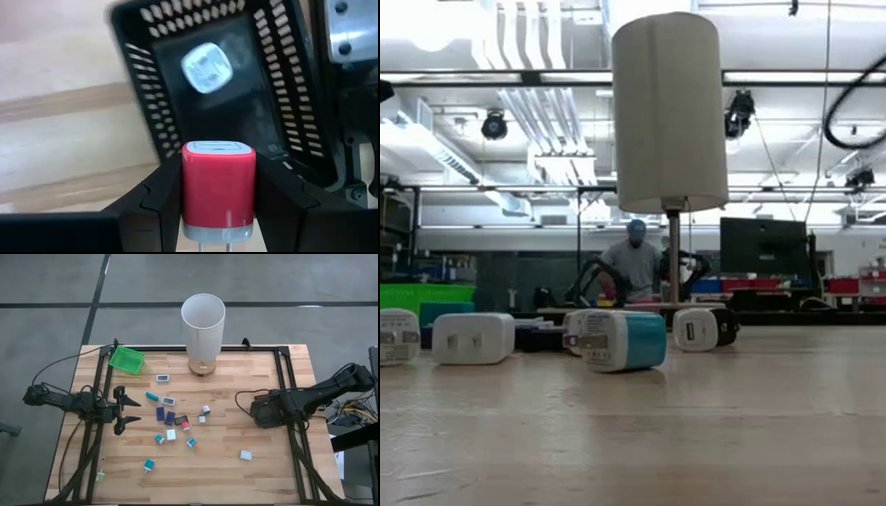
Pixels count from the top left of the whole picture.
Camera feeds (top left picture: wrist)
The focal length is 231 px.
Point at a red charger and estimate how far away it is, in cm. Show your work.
Position in the image: (217, 190)
Endpoints: (183, 197), (254, 197)
Size in the image = 254 - 183 = 71 px
Actual size ≈ 2.7 cm
Depth = focal length × actual size / size in the image = 231 × 2.7 / 71 = 8.8 cm
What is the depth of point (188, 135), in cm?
20.1
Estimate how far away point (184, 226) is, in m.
0.088
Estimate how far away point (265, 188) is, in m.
0.081
